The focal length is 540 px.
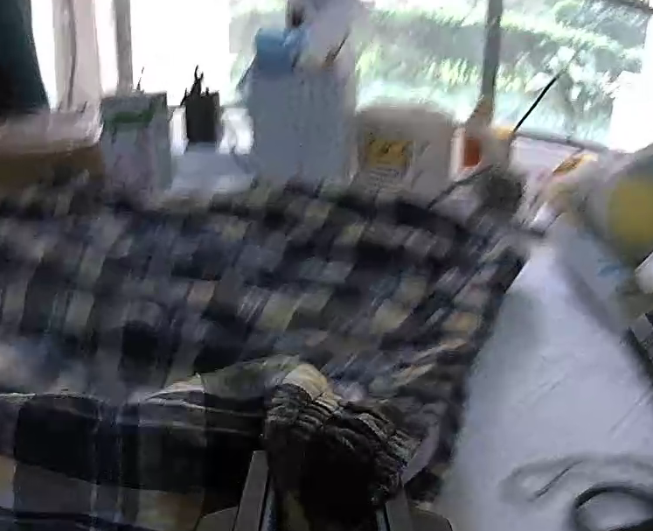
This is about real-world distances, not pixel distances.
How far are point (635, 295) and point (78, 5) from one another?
2396 mm

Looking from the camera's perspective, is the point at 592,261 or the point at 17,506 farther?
the point at 592,261

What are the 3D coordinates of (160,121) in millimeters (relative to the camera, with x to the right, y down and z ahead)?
(-169, -151, 521)

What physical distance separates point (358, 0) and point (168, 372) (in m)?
0.47

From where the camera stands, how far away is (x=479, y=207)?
472mm

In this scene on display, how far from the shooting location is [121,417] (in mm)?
138

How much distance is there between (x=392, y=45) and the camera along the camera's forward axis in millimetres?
1982

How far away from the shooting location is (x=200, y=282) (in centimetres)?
30.6

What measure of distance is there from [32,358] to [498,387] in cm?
24.0

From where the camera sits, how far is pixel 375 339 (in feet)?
0.86

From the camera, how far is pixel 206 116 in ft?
1.93

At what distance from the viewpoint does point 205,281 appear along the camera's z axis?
0.31 meters

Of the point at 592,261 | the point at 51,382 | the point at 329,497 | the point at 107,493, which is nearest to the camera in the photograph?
the point at 329,497

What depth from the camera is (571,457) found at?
8.15 inches

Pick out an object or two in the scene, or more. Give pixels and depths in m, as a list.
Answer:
- pants [153, 295]: 0.290 m

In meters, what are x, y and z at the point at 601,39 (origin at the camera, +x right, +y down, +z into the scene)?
(1.065, -0.914, 1.774)

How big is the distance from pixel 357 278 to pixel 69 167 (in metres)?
0.39

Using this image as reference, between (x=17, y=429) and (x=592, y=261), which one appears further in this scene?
(x=592, y=261)
